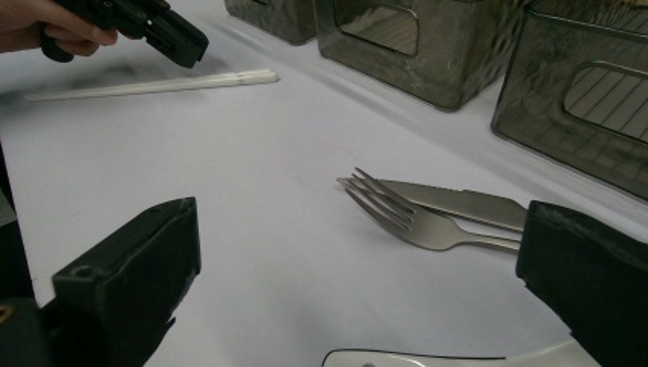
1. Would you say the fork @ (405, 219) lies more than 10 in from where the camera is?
No
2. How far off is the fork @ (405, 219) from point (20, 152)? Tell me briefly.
The Euclidean distance from point (20, 152) to the fork @ (405, 219) measures 12.1 in.
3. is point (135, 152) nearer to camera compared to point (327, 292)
No
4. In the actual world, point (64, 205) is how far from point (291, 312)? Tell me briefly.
As the crow flies, point (64, 205) to point (291, 312) is 6.9 in.
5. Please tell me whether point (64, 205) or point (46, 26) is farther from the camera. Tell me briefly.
Measured from the camera, the farther of point (64, 205) and point (46, 26) is point (46, 26).
